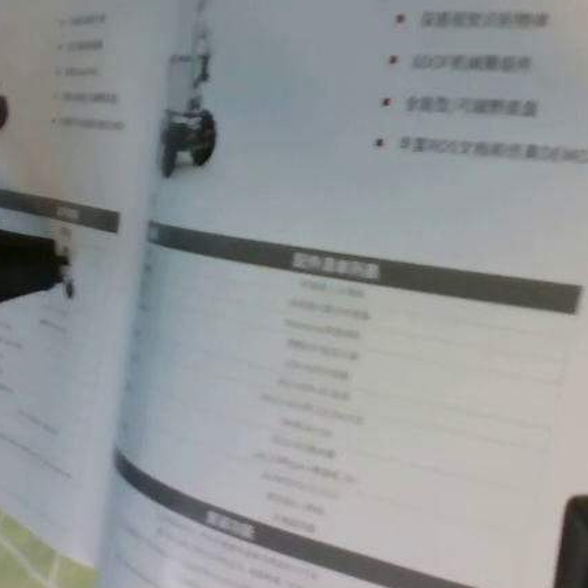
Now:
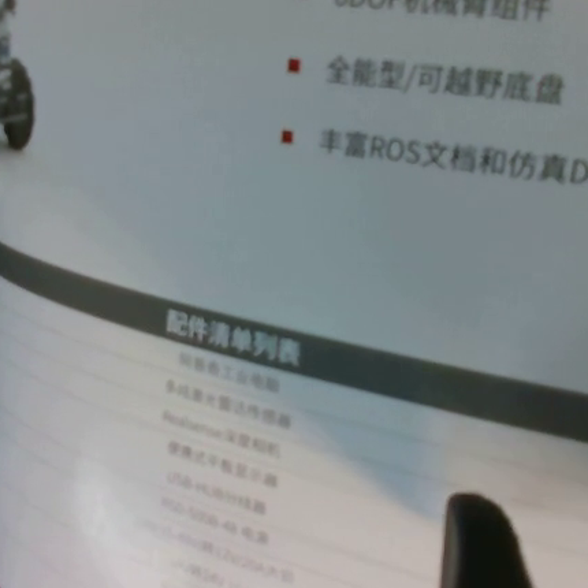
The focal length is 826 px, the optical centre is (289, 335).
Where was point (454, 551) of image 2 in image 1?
on the gripper
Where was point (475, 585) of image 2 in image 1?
on the gripper
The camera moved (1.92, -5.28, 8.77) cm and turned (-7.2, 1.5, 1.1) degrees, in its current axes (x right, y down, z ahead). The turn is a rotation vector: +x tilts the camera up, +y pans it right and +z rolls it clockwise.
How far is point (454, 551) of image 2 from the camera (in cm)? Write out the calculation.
Same point in image 1: it moves with the camera, so can't triangulate
Estimated depth ≈ 9.8 cm
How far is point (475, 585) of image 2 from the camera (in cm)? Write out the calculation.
Same point in image 1: it moves with the camera, so can't triangulate
Estimated depth ≈ 8.9 cm
